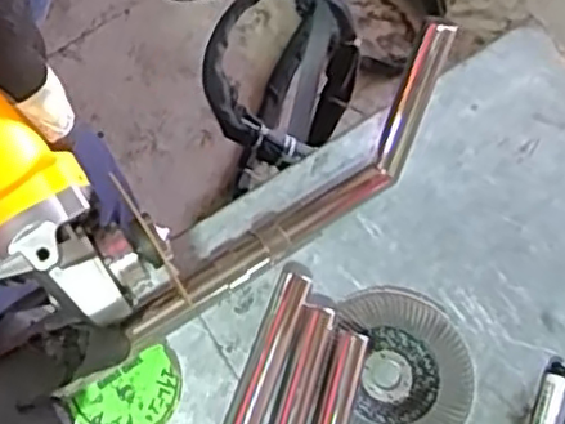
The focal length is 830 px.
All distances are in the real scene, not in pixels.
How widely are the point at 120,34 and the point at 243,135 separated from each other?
23.70 inches

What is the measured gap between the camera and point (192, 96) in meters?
1.415

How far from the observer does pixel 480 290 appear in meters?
0.528

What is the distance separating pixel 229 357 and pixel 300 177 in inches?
4.62

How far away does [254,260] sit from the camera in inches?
18.92

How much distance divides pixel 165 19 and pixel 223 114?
1.894 ft

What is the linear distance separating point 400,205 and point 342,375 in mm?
112

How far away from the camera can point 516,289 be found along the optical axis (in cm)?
53.3

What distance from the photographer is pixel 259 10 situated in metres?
1.458

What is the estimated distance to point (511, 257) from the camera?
1.756ft

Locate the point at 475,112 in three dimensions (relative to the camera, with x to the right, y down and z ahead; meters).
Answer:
(0.118, -0.063, 0.543)

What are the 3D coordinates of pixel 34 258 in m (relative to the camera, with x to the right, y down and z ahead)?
(-0.123, 0.023, 0.399)

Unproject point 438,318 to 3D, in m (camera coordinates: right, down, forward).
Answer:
(0.088, 0.062, 0.507)

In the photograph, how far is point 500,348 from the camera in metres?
0.526

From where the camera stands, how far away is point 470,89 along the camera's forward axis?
1.787 ft

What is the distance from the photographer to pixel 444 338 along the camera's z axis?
505mm

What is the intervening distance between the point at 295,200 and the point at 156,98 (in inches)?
37.29

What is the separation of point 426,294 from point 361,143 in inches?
3.89
